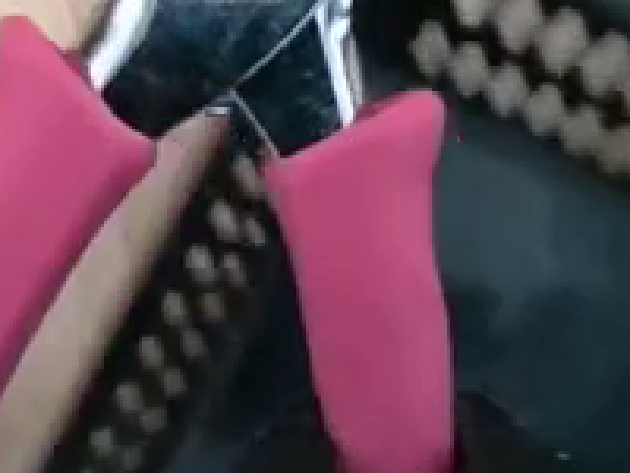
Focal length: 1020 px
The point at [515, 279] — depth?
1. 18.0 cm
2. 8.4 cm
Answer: 1
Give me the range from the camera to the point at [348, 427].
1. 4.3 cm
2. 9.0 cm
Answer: 2
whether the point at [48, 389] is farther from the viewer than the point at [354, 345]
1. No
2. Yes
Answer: 2
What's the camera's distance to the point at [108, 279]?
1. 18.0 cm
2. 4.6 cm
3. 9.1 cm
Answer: 1
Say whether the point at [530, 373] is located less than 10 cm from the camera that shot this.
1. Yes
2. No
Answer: 2
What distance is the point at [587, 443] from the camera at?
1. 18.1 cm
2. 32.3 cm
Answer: 1
